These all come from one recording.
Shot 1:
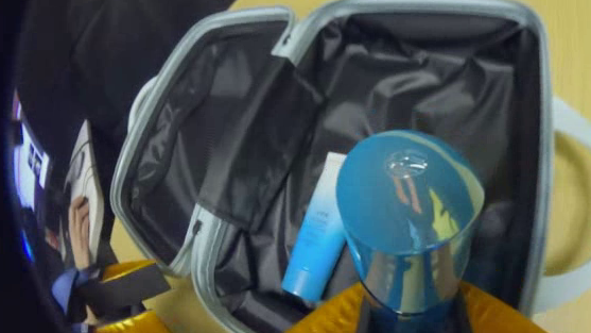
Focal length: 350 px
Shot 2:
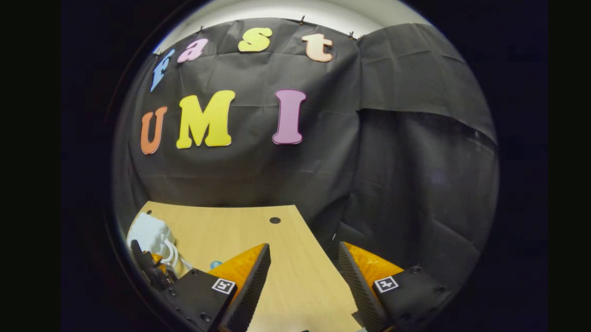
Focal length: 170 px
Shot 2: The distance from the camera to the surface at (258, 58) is 65.3 centimeters.
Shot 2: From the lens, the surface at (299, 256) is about 46.9 centimeters away.
